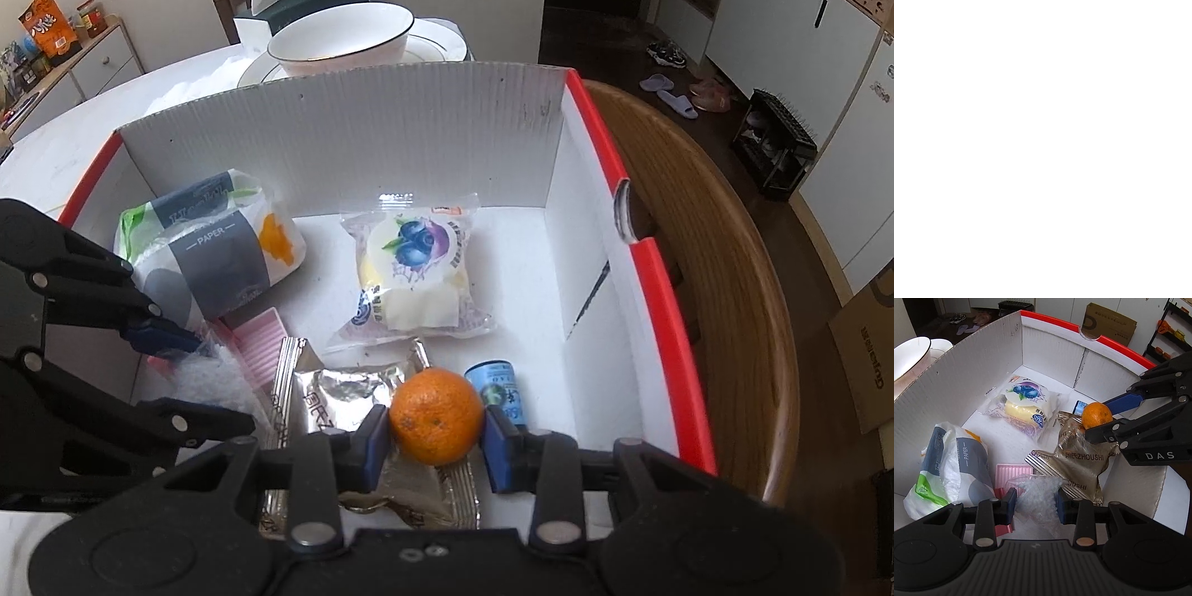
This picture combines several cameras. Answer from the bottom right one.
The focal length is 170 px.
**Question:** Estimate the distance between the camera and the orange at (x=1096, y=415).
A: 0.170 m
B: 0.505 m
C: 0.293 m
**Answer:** A

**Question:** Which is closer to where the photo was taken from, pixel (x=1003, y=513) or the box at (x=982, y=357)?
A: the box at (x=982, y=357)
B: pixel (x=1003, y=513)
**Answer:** B

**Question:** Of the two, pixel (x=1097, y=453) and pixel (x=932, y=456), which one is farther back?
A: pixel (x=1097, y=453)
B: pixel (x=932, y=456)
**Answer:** A

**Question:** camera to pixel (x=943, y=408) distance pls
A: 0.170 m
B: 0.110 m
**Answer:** A

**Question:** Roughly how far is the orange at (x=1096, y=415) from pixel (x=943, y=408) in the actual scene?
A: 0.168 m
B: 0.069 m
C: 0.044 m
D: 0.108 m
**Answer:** A

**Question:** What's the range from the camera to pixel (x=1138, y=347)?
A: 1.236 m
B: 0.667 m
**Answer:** A

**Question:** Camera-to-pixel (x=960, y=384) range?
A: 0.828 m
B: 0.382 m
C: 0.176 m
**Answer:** C

